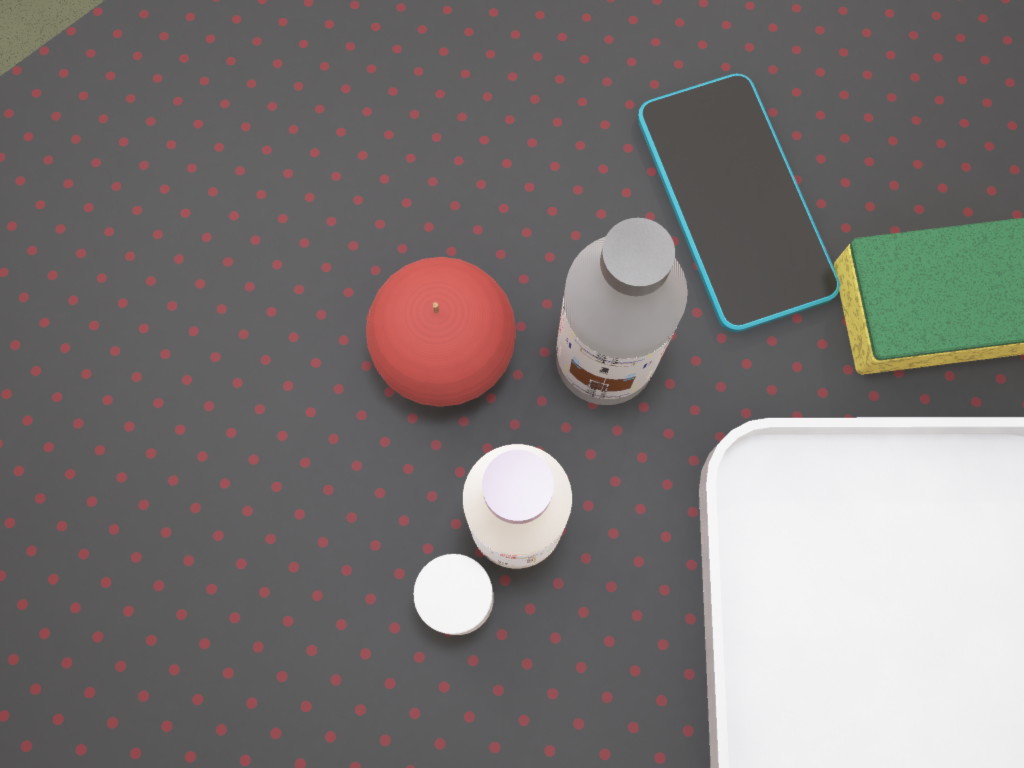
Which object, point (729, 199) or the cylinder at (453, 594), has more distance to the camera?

Point (729, 199)

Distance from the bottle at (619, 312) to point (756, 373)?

16.2 centimetres

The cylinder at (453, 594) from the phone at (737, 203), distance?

27.3 centimetres

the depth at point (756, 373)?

60.1 centimetres

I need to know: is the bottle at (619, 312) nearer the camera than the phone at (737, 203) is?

Yes

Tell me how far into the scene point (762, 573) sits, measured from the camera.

57.2 centimetres

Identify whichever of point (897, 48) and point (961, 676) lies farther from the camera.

Point (897, 48)

